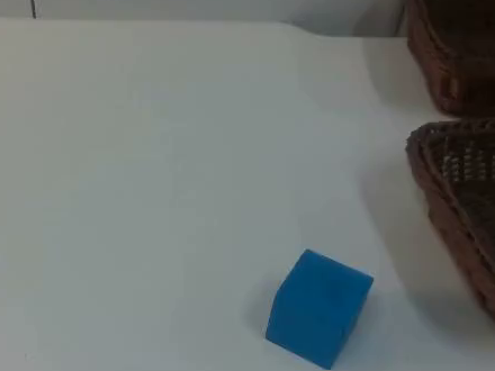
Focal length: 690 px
Determine the physical width of the blue cube near <320, 300>. I need it in centimeters.
=> 5.1
